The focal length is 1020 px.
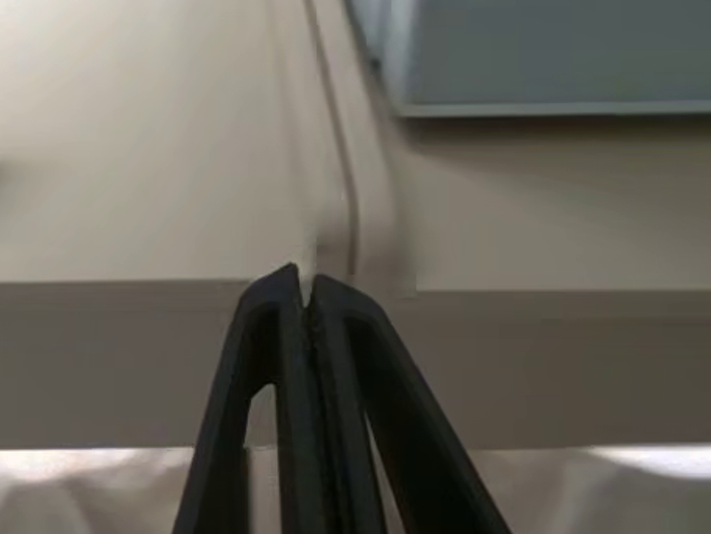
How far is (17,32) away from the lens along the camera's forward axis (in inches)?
20.60

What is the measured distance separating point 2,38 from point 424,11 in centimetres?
22.6

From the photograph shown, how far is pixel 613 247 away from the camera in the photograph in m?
0.42

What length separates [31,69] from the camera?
49.3cm

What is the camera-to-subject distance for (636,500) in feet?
2.25

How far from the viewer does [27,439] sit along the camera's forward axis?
1.384 ft

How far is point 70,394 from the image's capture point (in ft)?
1.34

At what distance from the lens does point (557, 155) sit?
473 millimetres

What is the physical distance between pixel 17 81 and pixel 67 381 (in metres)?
0.17

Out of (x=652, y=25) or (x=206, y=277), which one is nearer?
(x=206, y=277)

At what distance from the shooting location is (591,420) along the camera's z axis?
454mm

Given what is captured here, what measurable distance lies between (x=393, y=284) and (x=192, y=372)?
0.09 m

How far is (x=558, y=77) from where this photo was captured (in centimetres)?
46.6

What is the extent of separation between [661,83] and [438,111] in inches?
3.91

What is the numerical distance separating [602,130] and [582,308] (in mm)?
118

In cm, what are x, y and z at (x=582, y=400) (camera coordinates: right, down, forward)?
(9.4, 5.7, 44.3)

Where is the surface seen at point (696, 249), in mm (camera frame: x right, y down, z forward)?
(134, -6, 431)

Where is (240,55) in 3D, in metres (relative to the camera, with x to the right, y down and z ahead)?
(-0.060, -0.106, 0.522)

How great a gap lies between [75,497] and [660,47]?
1.410 ft
